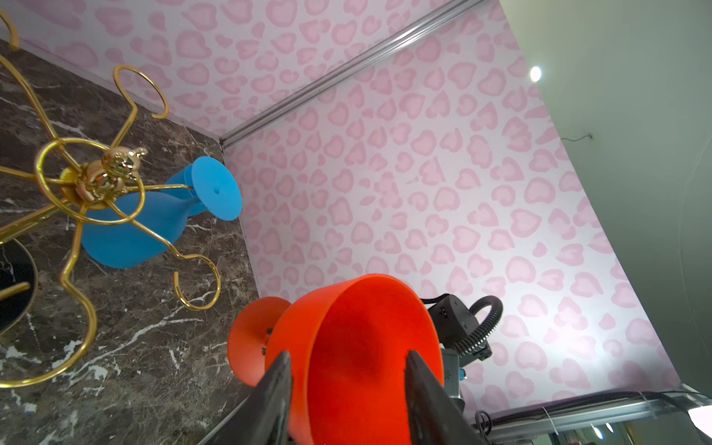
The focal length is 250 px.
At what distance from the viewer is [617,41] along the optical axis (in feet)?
5.11

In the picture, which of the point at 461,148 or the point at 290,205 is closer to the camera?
the point at 461,148

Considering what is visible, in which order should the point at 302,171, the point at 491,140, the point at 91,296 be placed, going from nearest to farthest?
1. the point at 91,296
2. the point at 491,140
3. the point at 302,171

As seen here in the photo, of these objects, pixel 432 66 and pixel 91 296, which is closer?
pixel 91 296

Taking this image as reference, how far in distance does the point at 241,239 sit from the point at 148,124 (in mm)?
360

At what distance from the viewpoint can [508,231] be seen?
677 mm

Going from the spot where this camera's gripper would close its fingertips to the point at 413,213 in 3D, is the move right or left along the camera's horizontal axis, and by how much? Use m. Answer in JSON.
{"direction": "right", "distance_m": 0.200}

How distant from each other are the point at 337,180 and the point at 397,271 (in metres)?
0.33

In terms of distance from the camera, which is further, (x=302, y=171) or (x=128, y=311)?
(x=302, y=171)

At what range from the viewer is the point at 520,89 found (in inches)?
26.58

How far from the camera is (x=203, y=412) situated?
0.50 metres

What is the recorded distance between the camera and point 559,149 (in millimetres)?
648

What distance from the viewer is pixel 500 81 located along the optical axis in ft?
2.26

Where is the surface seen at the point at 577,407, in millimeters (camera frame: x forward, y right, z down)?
(589, 547, 410)

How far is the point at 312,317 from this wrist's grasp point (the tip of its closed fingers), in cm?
2.4

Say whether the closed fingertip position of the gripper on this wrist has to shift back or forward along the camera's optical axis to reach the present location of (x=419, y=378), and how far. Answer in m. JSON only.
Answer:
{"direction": "back", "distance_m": 0.017}

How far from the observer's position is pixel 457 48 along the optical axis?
71.8cm

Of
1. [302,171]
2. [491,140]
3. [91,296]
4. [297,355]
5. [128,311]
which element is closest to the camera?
[297,355]

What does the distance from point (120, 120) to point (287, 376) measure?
0.71m

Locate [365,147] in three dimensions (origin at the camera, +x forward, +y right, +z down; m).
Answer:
(0.786, 0.060, -0.219)

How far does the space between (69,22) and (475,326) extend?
0.80m

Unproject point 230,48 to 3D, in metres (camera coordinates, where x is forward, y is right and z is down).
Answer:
(0.605, -0.280, -0.394)

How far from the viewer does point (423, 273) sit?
73.0 cm

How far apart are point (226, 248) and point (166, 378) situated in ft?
1.06

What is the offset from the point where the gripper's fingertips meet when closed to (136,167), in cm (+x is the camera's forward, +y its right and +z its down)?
(9.5, -15.8, -9.0)

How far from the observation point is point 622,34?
5.022 ft

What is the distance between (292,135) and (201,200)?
0.64m
